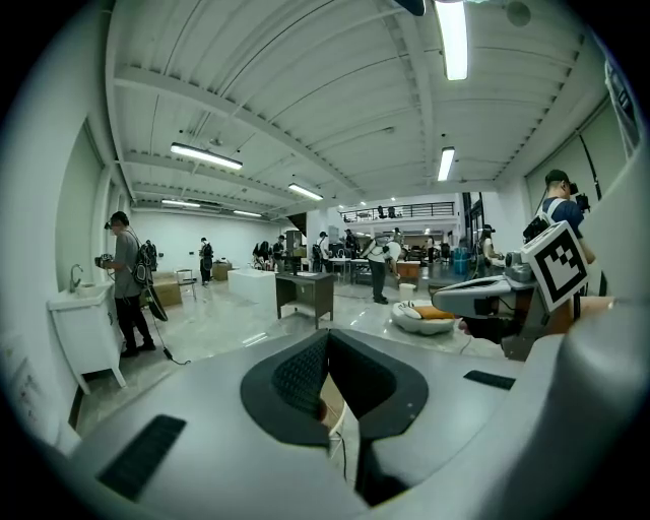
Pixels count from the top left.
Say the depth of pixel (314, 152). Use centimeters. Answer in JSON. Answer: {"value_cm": 256.2}
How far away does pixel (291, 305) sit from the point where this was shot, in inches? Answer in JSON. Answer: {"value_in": 99.6}
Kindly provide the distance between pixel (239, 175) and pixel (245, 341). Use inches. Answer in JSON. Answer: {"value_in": 142.4}
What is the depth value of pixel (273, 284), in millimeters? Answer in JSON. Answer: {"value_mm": 3421}
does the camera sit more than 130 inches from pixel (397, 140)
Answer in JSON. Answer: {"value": false}
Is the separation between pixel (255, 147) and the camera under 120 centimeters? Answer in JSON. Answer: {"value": false}
